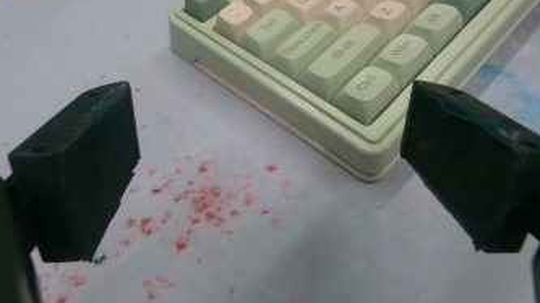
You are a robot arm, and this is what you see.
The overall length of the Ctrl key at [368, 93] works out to 0.023 metres.
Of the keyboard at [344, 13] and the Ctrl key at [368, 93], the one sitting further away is the keyboard.
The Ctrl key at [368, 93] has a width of 0.016 metres.
